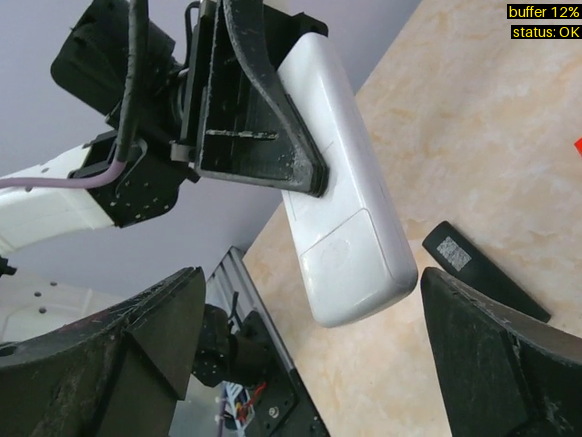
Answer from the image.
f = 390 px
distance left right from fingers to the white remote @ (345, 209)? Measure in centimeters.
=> Right by 1.4 centimeters
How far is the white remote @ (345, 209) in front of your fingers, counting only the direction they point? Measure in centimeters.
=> 2.5 centimeters
